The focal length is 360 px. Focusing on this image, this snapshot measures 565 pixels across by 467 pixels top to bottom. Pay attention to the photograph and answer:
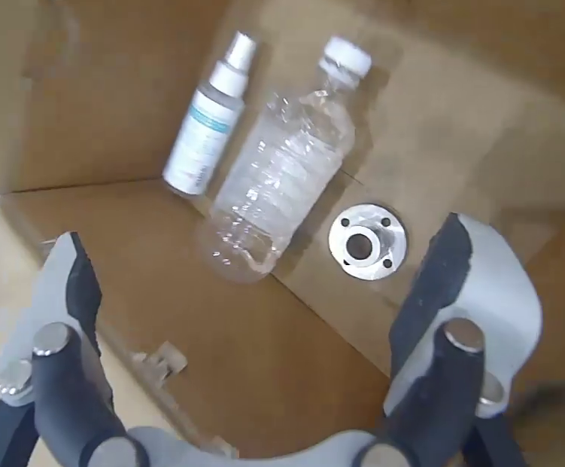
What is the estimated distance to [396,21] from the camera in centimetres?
23.5

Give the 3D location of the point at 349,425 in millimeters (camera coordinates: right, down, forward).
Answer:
(41, 121, 232)

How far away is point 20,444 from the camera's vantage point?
2.98 inches

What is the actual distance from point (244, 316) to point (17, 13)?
23.6cm

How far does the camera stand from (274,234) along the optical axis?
0.926 feet

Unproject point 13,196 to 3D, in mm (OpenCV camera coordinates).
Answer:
(-192, -26, 240)

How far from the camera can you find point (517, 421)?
0.382 ft

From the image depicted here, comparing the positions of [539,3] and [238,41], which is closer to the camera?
[539,3]

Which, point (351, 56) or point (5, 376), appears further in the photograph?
point (351, 56)

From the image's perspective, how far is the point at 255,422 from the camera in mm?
202

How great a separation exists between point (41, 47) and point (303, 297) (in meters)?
0.260

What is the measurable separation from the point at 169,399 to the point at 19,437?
0.396 ft

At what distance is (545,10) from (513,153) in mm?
116

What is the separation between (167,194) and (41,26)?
170mm

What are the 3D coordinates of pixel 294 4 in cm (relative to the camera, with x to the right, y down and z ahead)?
(0.8, -17.7, 26.7)

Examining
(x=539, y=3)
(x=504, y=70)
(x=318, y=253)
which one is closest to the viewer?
(x=539, y=3)

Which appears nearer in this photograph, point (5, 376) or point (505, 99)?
point (5, 376)

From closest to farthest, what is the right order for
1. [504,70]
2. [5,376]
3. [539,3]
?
[5,376] < [539,3] < [504,70]

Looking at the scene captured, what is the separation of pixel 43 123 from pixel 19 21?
6.8cm

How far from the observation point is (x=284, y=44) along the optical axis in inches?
10.94

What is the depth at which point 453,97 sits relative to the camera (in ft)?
0.756

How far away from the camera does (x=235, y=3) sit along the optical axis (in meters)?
0.290

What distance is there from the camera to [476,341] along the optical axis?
0.078 meters
